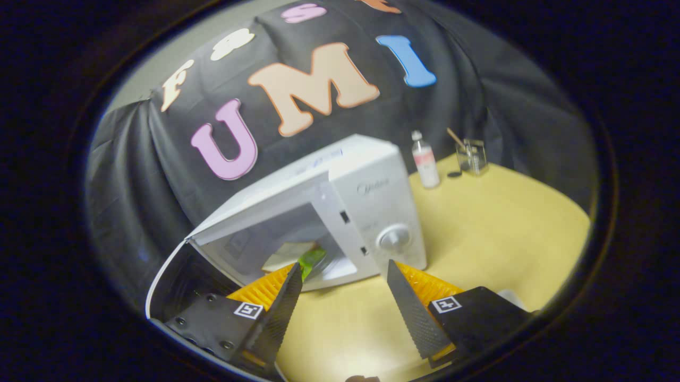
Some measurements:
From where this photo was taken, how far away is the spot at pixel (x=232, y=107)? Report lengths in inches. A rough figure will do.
roughly 16 inches
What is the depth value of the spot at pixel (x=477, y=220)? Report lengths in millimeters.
roughly 287 millimeters
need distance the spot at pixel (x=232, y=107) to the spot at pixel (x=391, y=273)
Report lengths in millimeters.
roughly 655 millimeters
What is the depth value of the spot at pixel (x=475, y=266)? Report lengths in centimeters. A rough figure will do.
roughly 21 centimeters
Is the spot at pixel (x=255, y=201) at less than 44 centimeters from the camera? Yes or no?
yes
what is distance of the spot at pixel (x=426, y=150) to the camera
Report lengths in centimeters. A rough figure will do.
roughly 43 centimeters
